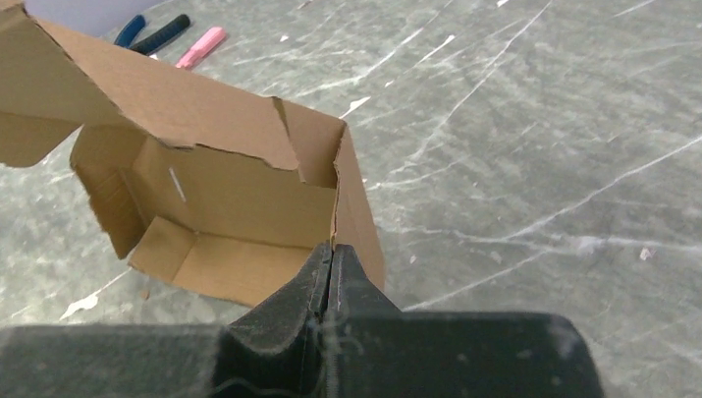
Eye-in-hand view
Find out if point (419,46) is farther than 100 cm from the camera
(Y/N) N
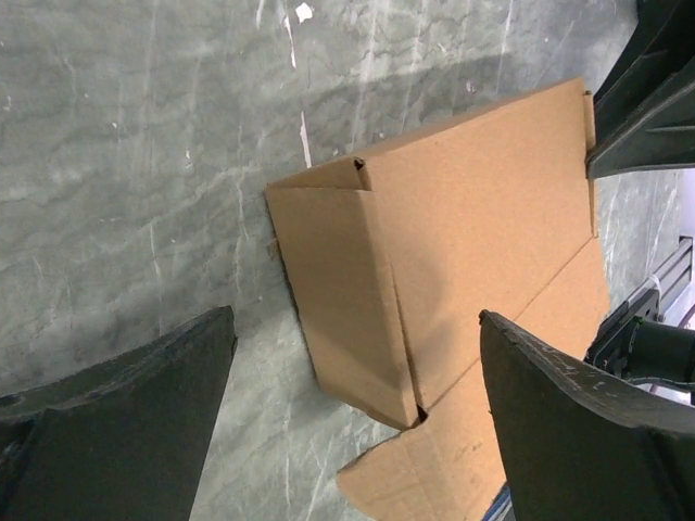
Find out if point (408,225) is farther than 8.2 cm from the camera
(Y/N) Y
